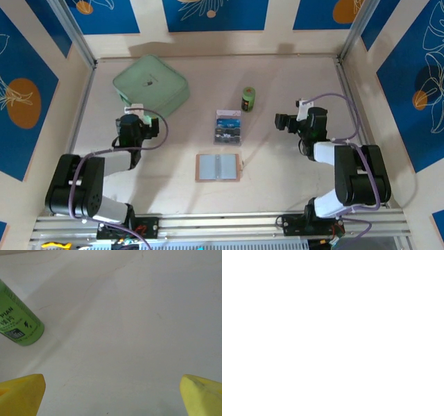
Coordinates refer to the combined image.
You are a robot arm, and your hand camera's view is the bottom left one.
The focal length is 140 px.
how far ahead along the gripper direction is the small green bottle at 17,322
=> 9.1 centimetres
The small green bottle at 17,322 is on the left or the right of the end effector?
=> Left
